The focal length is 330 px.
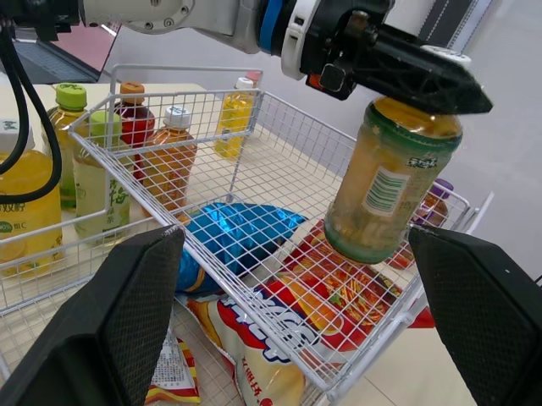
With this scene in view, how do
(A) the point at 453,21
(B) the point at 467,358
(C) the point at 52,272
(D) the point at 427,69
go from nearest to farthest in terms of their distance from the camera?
1. (B) the point at 467,358
2. (D) the point at 427,69
3. (C) the point at 52,272
4. (A) the point at 453,21

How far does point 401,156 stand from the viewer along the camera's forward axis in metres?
0.191

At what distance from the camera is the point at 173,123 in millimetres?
377

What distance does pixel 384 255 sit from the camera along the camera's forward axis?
0.886ft

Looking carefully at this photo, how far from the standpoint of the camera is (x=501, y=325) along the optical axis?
0.063 metres

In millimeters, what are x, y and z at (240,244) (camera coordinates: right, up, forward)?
(-30, -38, 315)

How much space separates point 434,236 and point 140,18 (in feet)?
0.659

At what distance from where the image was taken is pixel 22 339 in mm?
287

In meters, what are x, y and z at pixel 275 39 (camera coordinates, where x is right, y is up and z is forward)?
(0.002, 0.104, 0.206)

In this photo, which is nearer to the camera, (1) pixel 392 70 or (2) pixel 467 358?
(2) pixel 467 358

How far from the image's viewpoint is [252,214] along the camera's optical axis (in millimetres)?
360

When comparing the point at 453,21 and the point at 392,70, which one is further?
the point at 453,21

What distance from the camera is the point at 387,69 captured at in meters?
0.178

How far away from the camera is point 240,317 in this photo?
0.277 meters

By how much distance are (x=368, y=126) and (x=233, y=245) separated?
0.179 m

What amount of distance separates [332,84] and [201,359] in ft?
0.866

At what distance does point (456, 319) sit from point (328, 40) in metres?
0.160

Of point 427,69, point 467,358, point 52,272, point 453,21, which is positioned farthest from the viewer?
point 453,21

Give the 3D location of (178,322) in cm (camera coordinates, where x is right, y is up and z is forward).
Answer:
(-9.2, -11.6, 32.3)

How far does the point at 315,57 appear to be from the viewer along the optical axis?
196 mm

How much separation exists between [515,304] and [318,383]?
0.111 metres

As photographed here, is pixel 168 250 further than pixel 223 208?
No
